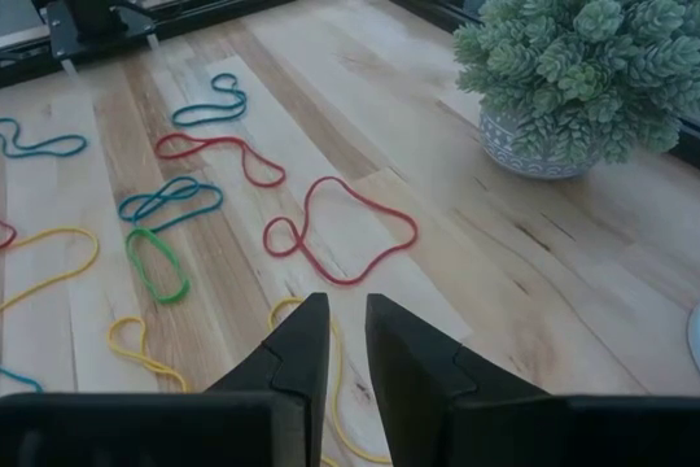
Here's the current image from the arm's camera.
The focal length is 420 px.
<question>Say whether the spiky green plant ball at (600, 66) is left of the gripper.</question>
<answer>nope</answer>
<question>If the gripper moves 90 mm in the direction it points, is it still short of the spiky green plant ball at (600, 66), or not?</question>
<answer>yep</answer>
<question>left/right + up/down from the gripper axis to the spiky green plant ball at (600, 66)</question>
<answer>146 mm to the right and 62 mm up</answer>
